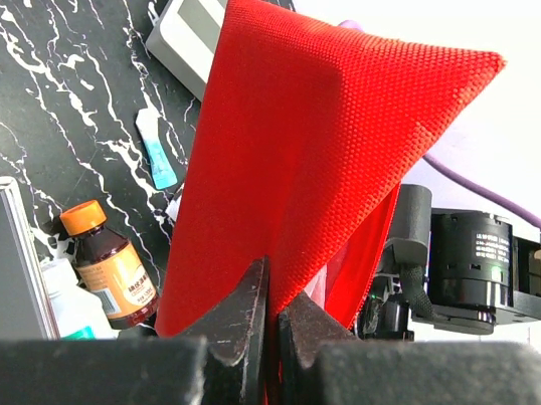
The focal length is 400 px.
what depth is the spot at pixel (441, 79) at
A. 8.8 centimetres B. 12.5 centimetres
A.
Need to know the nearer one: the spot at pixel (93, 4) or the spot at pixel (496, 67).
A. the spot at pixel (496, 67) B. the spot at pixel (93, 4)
A.
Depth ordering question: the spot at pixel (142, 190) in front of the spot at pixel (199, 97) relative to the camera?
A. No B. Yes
B.
